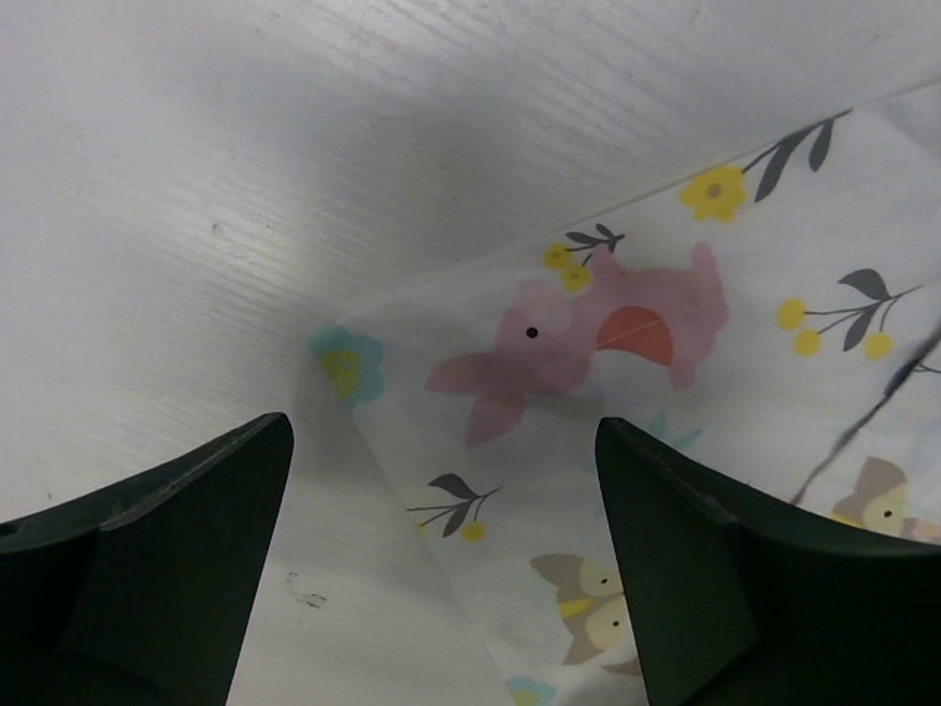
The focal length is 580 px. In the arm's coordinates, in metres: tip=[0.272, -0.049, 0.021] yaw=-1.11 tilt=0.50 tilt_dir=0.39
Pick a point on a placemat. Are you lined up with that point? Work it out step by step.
Placemat: pixel (662, 383)
Spot straight below the gripper: (443, 415)
Error right in the picture: about 0.058 m
Error up in the picture: about 0.010 m
Picture right, in the arm's axes = (cos(yaw), sin(yaw)) = (cos(-1.11), sin(-1.11)) = (0.445, -0.896)
Picture up, in the arm's axes = (-sin(yaw), cos(yaw)) = (0.896, 0.445)
Move = error right * picture right + error up * picture up = 0.058 * (0.445, -0.896) + 0.010 * (0.896, 0.445) = (0.035, -0.048) m
New position = tip + move = (0.272, -0.049) + (0.035, -0.048) = (0.307, -0.097) m
Distance to move = sqrt(0.035^2 + (-0.048)^2) = 0.059 m
Lined up (within 0.02 m)? 0.059 >= 0.02, so no
